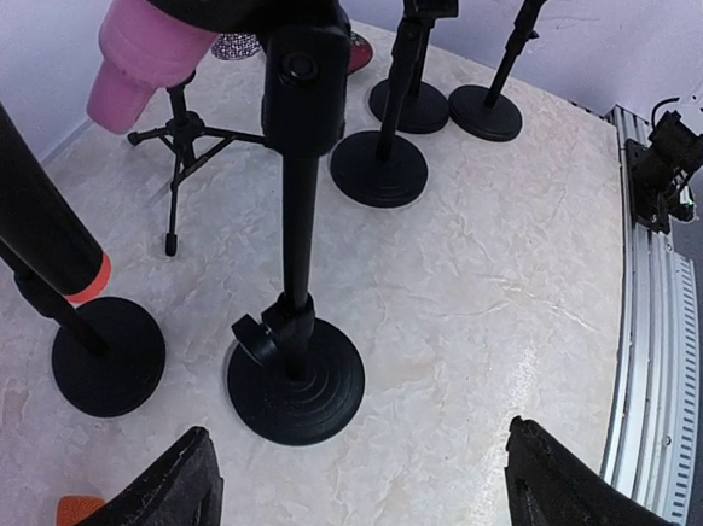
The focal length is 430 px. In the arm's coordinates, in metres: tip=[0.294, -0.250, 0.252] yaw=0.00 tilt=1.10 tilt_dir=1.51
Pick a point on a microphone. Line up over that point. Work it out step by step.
Microphone: at (151, 50)
Going straight down, the gripper lands at: (325, 491)
Offset right in the picture ≈ -0.062 m
Offset up in the picture ≈ 0.084 m
Picture right, in the arm's axes = (cos(yaw), sin(yaw)) = (cos(0.00), sin(0.00)) = (1.000, 0.000)
Picture up, in the arm's axes = (-sin(yaw), cos(yaw)) = (0.000, 1.000)
Move = offset right · picture right + offset up · picture up = -0.062 · (1.000, 0.000) + 0.084 · (0.000, 1.000) = (-0.062, 0.084) m
Target = tip + move = (0.294, -0.250) + (-0.062, 0.084) = (0.232, -0.166) m
Distance to move = √((-0.062)² + 0.084²) = 0.104 m
Lined up to begin with (within 0.02 m)? 0.104 ≥ 0.02, so no
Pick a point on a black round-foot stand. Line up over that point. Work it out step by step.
Black round-foot stand: at (108, 384)
Going straight down, the gripper lands at: (325, 491)
Offset right in the picture ≈ -0.183 m
Offset up in the picture ≈ 0.067 m
Picture right, in the arm's axes = (cos(yaw), sin(yaw)) = (cos(0.00), sin(0.00)) = (1.000, 0.000)
Picture up, in the arm's axes = (-sin(yaw), cos(yaw)) = (0.000, 1.000)
Move = offset right · picture right + offset up · picture up = -0.183 · (1.000, 0.000) + 0.067 · (0.000, 1.000) = (-0.183, 0.067) m
Target = tip + move = (0.294, -0.250) + (-0.183, 0.067) = (0.111, -0.183) m
Distance to move = √((-0.183)² + 0.067²) = 0.195 m
Lined up to begin with (within 0.02 m)? 0.195 ≥ 0.02, so no
